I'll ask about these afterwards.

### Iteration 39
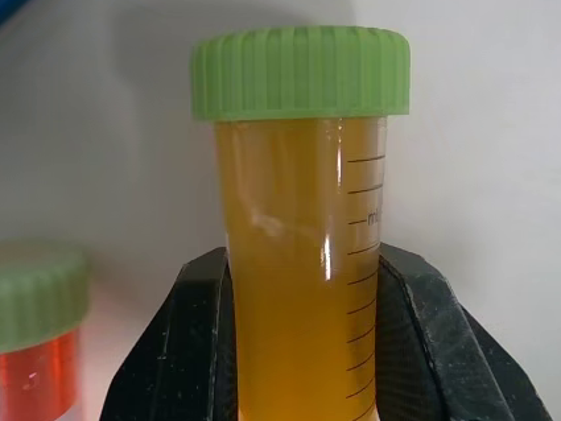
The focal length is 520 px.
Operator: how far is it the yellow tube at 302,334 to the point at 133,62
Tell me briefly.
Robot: Roughly 5.8 cm in a straight line.
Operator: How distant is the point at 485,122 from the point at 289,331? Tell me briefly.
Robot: About 5.4 cm, straight-line.
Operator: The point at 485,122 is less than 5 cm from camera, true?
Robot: nope

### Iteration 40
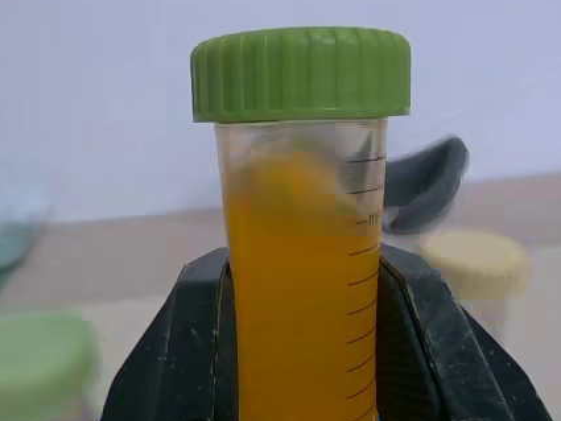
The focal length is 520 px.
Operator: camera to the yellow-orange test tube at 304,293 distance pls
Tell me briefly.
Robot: 7.6 cm.
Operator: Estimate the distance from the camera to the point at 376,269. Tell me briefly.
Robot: Close to 8.1 cm.
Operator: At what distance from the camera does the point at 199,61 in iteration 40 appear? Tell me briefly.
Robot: Close to 7.4 cm.
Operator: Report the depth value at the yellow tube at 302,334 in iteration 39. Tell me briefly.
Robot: The depth is 8.0 cm.
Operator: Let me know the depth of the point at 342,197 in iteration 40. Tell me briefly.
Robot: Estimated at 7.4 cm.
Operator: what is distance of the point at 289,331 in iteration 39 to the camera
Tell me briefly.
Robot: About 8.0 cm from the camera.
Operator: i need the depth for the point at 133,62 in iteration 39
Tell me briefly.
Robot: Roughly 9.7 cm from the viewpoint.
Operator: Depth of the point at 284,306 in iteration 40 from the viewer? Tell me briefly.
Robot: That's 7.7 cm.
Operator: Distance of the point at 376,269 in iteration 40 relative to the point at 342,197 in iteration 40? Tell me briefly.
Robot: It comes to 1.5 cm.
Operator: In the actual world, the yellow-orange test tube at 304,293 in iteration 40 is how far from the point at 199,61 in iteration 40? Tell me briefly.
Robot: They're about 3.6 cm apart.
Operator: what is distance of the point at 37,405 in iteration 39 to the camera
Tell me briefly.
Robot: Roughly 9.3 cm from the viewpoint.
